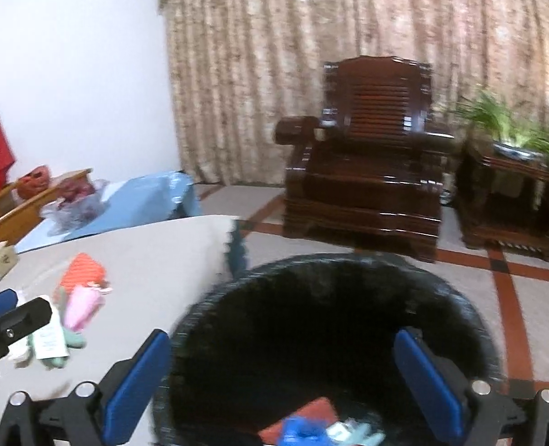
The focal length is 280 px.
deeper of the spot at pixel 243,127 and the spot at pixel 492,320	The spot at pixel 243,127.
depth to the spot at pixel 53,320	29.8 cm.
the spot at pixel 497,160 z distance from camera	98.4 cm.
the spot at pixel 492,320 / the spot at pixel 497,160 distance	74.4 cm.
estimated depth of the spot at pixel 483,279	97.4 cm.
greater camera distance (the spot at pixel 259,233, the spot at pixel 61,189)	The spot at pixel 259,233.
